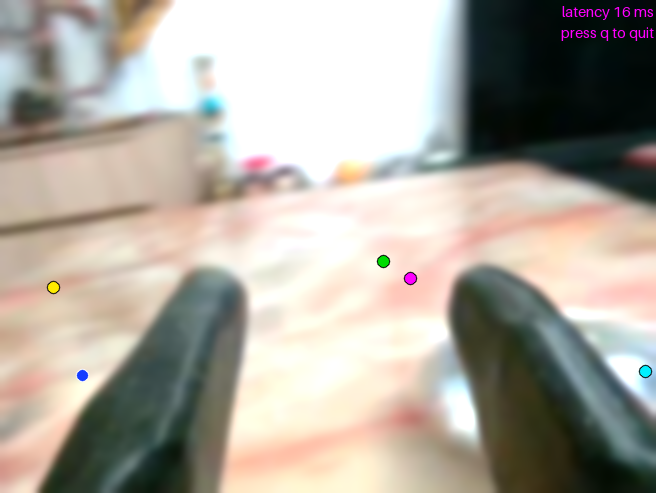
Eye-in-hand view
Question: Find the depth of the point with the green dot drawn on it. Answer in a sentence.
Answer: The camera's distance to the point with the green dot drawn on it comes out to 59.4 cm.

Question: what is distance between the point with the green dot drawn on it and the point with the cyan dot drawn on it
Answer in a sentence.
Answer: The estimated distance from the point with the cyan dot drawn on it to the point with the green dot drawn on it is 33.6 cm.

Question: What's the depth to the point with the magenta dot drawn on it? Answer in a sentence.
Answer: The distance between the lens and the point with the magenta dot drawn on it is 53.7 cm.

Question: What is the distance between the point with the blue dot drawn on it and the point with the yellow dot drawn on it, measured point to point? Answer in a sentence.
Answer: The straight-line distance between the point with the blue dot drawn on it and the point with the yellow dot drawn on it is 34.7 cm.

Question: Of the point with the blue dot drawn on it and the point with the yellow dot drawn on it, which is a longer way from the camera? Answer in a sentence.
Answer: Seen from the camera, of the point with the blue dot drawn on it and the point with the yellow dot drawn on it the further one is the point with the yellow dot drawn on it.

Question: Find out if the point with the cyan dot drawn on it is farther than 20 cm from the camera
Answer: Yes.

